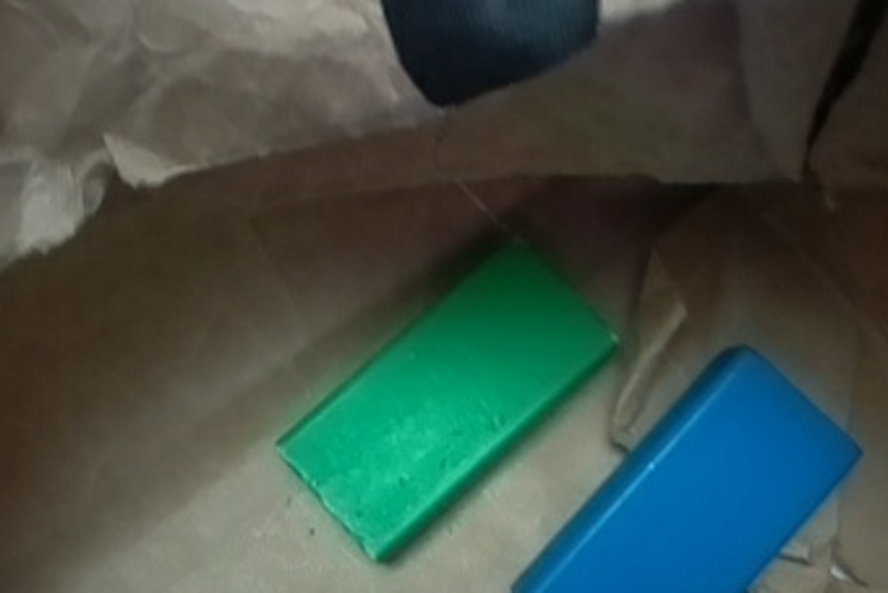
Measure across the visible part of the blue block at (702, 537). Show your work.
Actual size ~ 3.0 cm
Opposite edges: (622, 466), (751, 581)
Size in pixels = sqrt((751 - 622)**2 + (581 - 466)**2) = 173 px
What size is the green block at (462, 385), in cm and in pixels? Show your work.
Actual size ~ 6.0 cm
Opposite edges: (328, 505), (570, 289)
Size in pixels = sqrt((570 - 328)**2 + (505 - 289)**2) = 324 px
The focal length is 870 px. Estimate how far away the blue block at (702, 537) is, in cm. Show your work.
Depth = focal length * actual size / size in pixels = 870 * 3.0 / 173 = 15.1 cm
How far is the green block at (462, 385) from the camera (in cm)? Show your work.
Depth = focal length * actual size / size in pixels = 870 * 6.0 / 324 = 16.1 cm
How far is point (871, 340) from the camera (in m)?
0.166
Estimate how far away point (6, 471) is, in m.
0.157
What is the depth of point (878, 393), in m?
0.166
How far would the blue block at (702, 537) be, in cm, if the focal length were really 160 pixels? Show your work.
Depth = focal length * actual size / size in pixels = 160 * 3.0 / 173 = 2.8 cm
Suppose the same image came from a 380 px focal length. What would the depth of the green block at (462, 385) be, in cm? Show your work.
Depth = focal length * actual size / size in pixels = 380 * 6.0 / 324 = 7.0 cm
